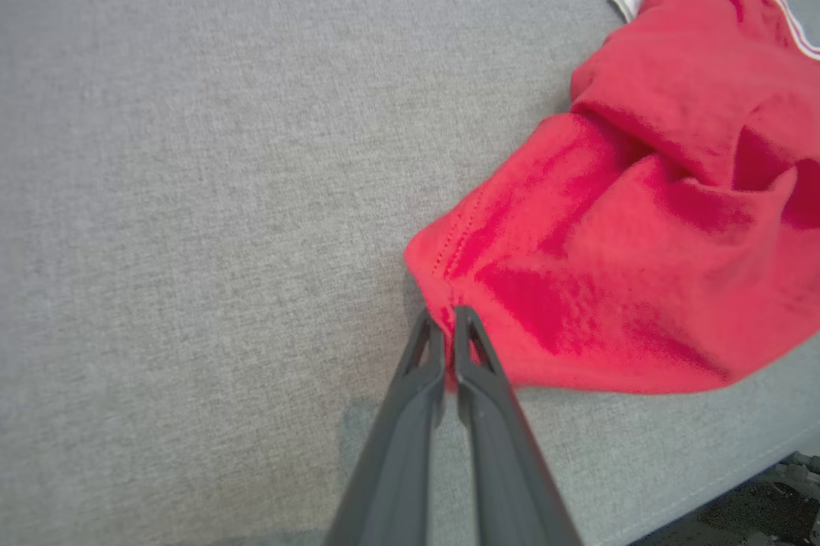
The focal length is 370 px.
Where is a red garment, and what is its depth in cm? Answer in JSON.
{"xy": [699, 209], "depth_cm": 13.8}
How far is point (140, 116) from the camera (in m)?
0.144
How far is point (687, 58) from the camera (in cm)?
14.9
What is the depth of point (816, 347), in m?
0.213
